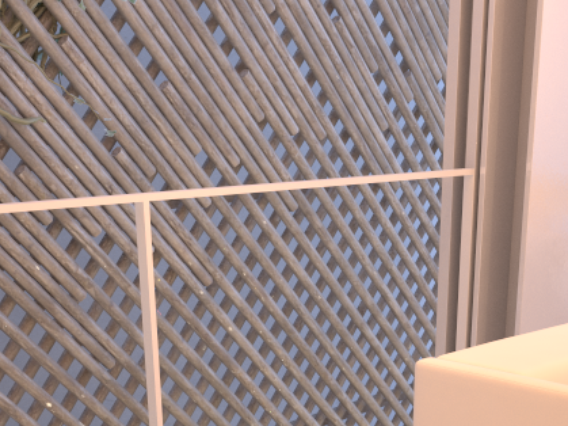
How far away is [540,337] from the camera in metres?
1.19

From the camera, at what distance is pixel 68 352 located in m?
3.01

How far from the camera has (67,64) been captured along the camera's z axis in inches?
117

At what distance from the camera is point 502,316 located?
1.73m

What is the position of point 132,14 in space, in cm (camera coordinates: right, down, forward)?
(-38, -46, 313)

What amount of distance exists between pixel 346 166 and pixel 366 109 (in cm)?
18

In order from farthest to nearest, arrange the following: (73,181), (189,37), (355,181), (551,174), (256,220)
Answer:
(256,220)
(189,37)
(73,181)
(551,174)
(355,181)

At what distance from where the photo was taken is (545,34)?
63.1 inches

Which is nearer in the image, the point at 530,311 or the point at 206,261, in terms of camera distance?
the point at 530,311

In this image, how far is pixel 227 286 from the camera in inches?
135

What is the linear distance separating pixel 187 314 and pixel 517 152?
5.71 feet

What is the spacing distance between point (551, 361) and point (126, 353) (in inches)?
86.0

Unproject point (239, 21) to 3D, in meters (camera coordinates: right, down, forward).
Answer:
(-0.12, -0.49, 3.41)

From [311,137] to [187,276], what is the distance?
644mm

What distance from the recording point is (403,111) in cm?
402

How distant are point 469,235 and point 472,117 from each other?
0.16 meters

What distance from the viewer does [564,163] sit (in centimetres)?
166

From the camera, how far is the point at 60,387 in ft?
15.0

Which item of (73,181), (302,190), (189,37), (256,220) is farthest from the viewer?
(302,190)

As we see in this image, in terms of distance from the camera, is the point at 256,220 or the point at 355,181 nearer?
the point at 355,181

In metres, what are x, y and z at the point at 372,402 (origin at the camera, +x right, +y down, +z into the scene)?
(0.31, 0.65, 3.99)

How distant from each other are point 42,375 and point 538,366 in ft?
12.1
